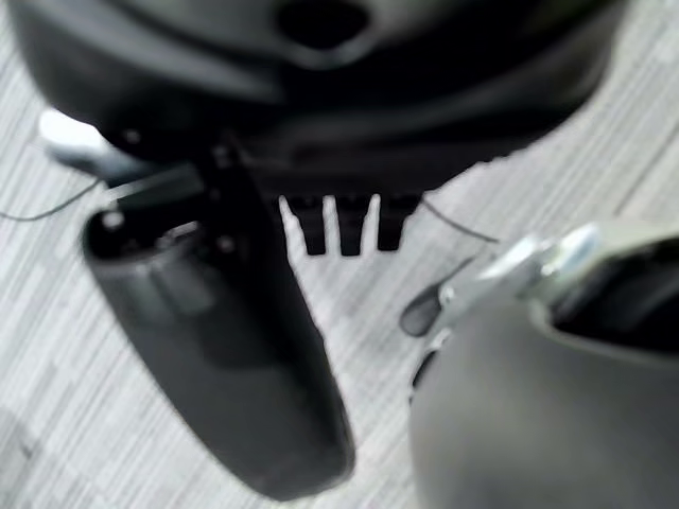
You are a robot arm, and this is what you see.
**Question:** which of the point at [639, 293] and the point at [152, 314] does the camera see from farther away
**Answer:** point at [639, 293]

**Question:** Quick one: depth of the point at [83, 176] in centimetres?
**Answer:** 74.4

**Question:** Check: the point at [659, 452] nearer than 5 cm to camera? True or false?
**Answer:** False

**Question:** Verify: the point at [70, 473] has smaller depth from the camera than the point at [134, 297]. True or false?
**Answer:** False

